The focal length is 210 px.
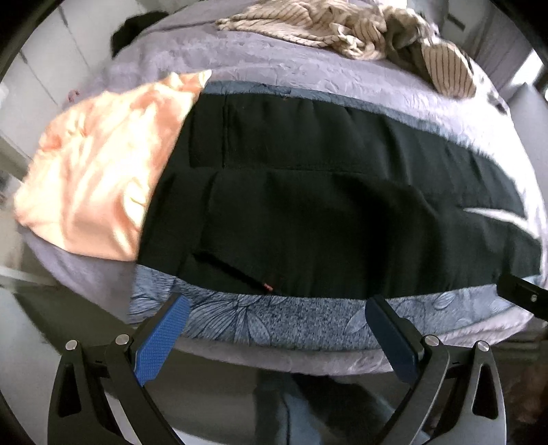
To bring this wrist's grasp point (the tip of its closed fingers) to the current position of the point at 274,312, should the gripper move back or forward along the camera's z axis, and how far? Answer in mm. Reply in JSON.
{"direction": "forward", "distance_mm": 53}

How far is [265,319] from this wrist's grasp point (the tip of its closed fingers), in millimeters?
66

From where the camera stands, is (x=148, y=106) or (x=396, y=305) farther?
(x=148, y=106)

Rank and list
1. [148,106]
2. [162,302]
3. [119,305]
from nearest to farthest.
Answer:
[162,302] → [119,305] → [148,106]

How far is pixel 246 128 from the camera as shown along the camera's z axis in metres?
0.242

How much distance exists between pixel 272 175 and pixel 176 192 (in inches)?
4.09

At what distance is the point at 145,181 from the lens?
213 millimetres

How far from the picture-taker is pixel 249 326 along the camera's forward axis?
17.4 centimetres

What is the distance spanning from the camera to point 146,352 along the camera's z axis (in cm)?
6.2

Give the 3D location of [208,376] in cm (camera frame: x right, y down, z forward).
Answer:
(-28.3, 60.2, 70.7)

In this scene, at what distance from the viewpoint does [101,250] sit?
0.197 m

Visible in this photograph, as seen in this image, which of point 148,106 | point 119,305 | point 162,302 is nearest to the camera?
point 162,302

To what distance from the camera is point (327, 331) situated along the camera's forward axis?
0.181 m

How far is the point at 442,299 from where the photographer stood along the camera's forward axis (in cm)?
19.1

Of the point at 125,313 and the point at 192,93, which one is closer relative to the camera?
the point at 125,313

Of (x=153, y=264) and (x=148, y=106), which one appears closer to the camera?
(x=153, y=264)

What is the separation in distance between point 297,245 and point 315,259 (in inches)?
0.88

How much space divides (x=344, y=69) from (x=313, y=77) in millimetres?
93

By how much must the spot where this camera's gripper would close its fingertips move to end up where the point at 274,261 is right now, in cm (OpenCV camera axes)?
(-0.1, -0.8, 6.9)

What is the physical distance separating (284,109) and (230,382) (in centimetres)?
93.4

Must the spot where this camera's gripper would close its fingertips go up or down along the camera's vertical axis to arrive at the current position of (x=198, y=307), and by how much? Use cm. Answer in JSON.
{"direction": "down", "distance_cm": 3.2}

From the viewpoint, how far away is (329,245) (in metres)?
0.204

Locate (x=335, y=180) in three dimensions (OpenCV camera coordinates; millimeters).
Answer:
(64, -58, 220)

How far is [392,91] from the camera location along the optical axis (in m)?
0.312

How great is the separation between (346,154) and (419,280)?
0.575ft

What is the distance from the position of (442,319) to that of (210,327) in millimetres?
267

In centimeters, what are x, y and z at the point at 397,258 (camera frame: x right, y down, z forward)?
(12.5, 2.6, 19.2)
